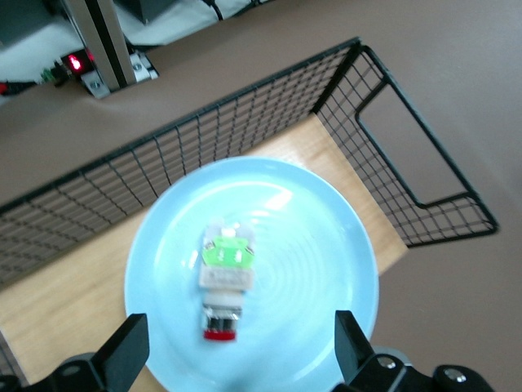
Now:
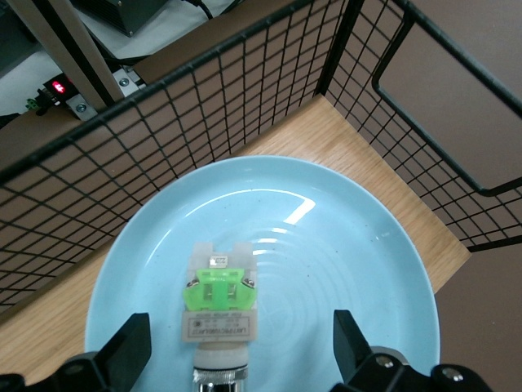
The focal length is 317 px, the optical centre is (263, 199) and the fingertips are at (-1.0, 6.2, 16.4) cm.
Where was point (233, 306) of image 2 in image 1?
[237, 265]
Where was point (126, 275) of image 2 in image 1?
[155, 237]
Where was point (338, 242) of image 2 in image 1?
[314, 229]
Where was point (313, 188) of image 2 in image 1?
[301, 187]
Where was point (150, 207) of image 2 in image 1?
[178, 187]
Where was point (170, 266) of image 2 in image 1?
[188, 234]
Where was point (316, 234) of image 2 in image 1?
[299, 222]
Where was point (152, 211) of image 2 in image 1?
[179, 191]
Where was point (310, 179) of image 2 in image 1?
[299, 180]
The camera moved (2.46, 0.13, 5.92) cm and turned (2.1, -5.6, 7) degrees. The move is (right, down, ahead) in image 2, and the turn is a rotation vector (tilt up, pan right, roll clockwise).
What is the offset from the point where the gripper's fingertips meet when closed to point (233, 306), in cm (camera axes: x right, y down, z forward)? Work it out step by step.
Match in image 1: (237, 265)
Lens distortion: small
Corrected for the turn = (237, 265) rotated by (-2.1, 5.6, -7) degrees = (277, 278)
Parallax in x = 277 - 233 = 44 px
Pixels from centre = 277 - 263 = 14 px
Depth = (focal length * move right - pixels from centre * move ahead) / parallax = (317 * 2.46 - 14 * 5.92) / 44 = (779.82 - 82.88) / 44 = 696.94 / 44 = 15.8 cm
Right of the camera = (x - centre x) * depth / focal length = (233 - 263) * 15.8 / 317 = -1.5 cm
Down from the camera = (y - centre y) * depth / focal length = (306 - 199) * 15.8 / 317 = 5.3 cm
Offset = (right, down, depth) - fingertips = (-1.5, 5.3, 15.8) - (-1.0, 6.2, 16.4) = (-0.5, -0.9, -0.6) cm
If I closed now, would that point be between the fingertips? yes
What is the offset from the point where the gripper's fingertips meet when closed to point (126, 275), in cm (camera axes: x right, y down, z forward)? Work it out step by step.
Match in image 1: (155, 237)
Lens distortion: small
Corrected for the turn = (155, 237) rotated by (-2.1, 5.6, -7) degrees = (194, 258)
Parallax in x = 194 - 126 = 68 px
Pixels from centre = 194 - 263 = -69 px
Depth = (focal length * move right - pixels from centre * move ahead) / parallax = (317 * 2.46 - (-69) * 5.92) / 68 = (779.82 - (-408.48)) / 68 = 1188.3 / 68 = 17.5 cm
Right of the camera = (x - centre x) * depth / focal length = (126 - 263) * 17.5 / 317 = -7.6 cm
Down from the camera = (y - centre y) * depth / focal length = (275 - 199) * 17.5 / 317 = 4.2 cm
Offset = (right, down, depth) - fingertips = (-7.6, 4.2, 17.5) - (-1.0, 6.2, 16.4) = (-6.6, -2.0, 1.1) cm
If I closed now, would that point be between the fingertips? no
